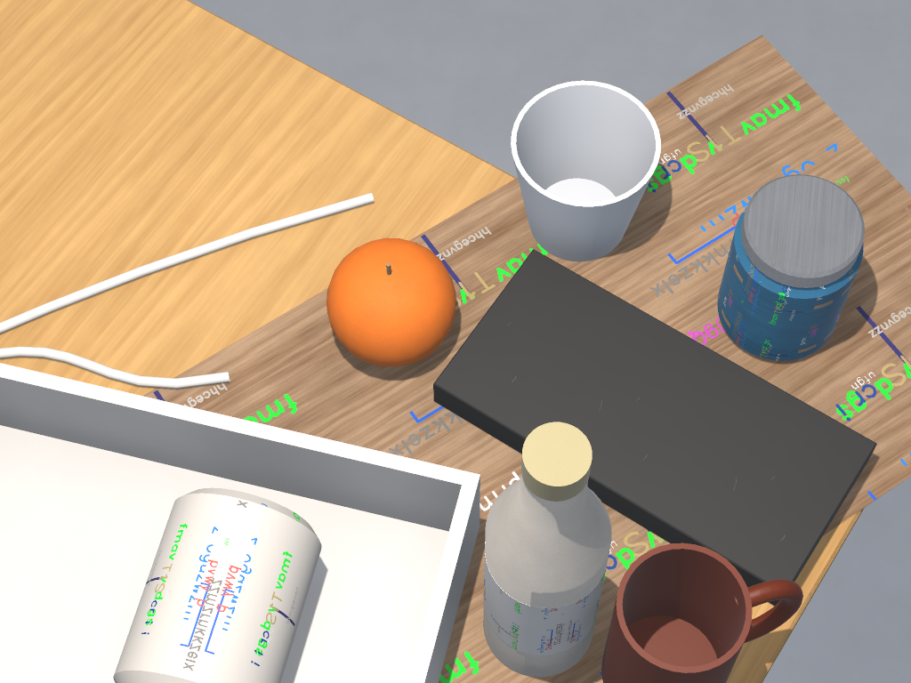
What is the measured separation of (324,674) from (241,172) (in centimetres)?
32.4

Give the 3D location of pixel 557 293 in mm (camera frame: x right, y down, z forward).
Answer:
(59, -28, 1038)

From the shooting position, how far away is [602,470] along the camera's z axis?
98.7 centimetres

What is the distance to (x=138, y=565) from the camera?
3.237ft

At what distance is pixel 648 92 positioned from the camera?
219.4 centimetres

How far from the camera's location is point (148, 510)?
100.1 cm

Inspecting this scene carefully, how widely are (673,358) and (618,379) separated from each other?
0.03 m

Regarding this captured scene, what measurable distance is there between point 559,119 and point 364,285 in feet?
0.52

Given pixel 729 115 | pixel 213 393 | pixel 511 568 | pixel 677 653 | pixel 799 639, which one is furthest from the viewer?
pixel 799 639

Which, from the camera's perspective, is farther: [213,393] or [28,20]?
[28,20]

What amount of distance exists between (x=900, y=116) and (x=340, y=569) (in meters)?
1.39

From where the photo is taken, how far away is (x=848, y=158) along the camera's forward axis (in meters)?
1.11

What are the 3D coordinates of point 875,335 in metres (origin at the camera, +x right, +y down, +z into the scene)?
(0.246, -0.003, 1.051)

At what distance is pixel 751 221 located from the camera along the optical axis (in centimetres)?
96.9

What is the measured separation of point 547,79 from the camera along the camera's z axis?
2.20 meters

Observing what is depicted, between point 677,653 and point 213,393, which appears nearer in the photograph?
point 677,653

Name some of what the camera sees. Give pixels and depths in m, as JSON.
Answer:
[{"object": "cup", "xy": [583, 164], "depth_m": 1.087}, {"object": "mug", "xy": [688, 617], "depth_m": 0.962}]

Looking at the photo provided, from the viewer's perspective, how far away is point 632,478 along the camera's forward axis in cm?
98.5
